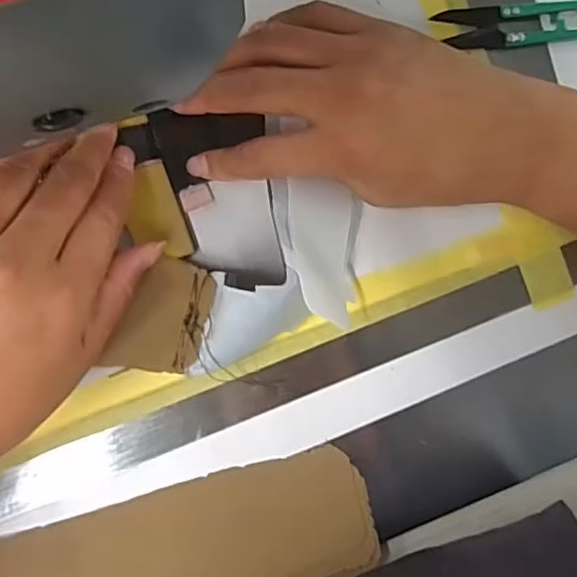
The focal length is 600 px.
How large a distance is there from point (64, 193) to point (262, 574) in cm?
19.9

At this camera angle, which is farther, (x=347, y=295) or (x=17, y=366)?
(x=347, y=295)

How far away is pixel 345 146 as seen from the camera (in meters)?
0.245

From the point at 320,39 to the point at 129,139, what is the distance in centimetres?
10.4

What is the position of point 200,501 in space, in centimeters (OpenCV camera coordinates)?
(-4.2, 10.2, 29.8)

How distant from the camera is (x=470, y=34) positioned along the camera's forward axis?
299mm

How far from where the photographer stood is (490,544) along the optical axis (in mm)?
248

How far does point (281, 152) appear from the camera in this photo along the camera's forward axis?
0.846 ft

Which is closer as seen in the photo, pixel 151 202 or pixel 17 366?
pixel 17 366

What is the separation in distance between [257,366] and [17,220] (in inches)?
4.99

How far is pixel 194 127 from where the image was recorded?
29.4 centimetres

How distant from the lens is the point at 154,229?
289 millimetres

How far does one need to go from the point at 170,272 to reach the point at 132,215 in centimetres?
3.2

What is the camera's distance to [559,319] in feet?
1.003

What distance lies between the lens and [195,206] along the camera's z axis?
0.299m

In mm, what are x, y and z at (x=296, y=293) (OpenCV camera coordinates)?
(4, 2, 251)

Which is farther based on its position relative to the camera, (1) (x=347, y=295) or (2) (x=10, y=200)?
(1) (x=347, y=295)

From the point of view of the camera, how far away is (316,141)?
0.818 ft

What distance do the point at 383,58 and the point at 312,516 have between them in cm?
21.7

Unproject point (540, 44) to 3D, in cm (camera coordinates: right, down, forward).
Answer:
(13.6, -13.2, 30.5)

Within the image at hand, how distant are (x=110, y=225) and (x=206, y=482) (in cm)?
13.4
